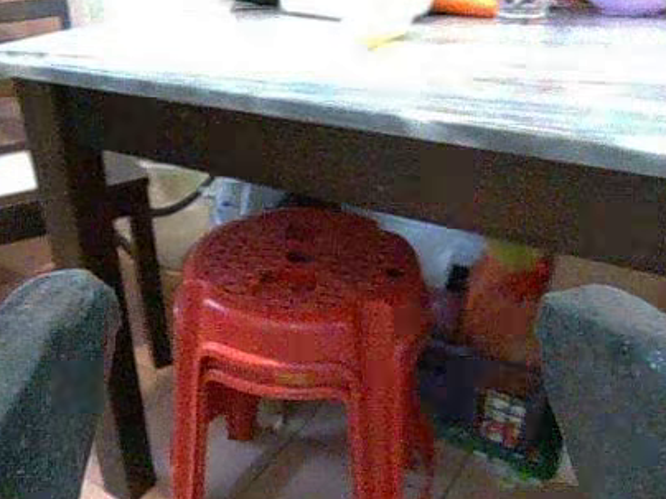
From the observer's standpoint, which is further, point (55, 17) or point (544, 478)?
point (55, 17)

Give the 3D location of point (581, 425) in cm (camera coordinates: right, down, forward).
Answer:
(3.3, 2.4, 9.3)

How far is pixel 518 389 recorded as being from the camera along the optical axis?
3.490ft

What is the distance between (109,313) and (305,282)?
0.667m

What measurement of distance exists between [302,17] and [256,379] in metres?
0.459

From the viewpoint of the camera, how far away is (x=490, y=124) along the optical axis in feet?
1.471

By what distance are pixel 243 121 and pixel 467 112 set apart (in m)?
0.203

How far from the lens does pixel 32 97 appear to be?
714mm

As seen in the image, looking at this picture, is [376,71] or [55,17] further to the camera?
[55,17]

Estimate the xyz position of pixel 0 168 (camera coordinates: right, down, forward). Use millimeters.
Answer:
(-612, -150, 1184)

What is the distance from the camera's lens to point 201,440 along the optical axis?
833mm

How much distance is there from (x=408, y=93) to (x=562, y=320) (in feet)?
1.432

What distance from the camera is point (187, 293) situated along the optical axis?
0.776 meters

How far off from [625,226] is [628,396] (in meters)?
0.409

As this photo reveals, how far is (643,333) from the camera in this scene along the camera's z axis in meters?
0.082

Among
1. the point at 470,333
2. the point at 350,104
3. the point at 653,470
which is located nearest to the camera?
the point at 653,470

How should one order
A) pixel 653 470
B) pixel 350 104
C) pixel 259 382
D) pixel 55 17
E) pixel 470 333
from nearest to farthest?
pixel 653 470 → pixel 350 104 → pixel 259 382 → pixel 470 333 → pixel 55 17

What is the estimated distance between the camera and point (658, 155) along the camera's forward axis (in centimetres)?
40.7

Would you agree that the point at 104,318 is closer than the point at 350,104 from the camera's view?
Yes

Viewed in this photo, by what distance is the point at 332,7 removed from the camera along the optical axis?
0.830 meters

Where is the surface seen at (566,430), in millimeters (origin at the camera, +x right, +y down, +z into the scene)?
(33, 26, 99)

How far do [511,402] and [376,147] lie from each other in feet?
2.260

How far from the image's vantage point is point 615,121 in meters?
0.447
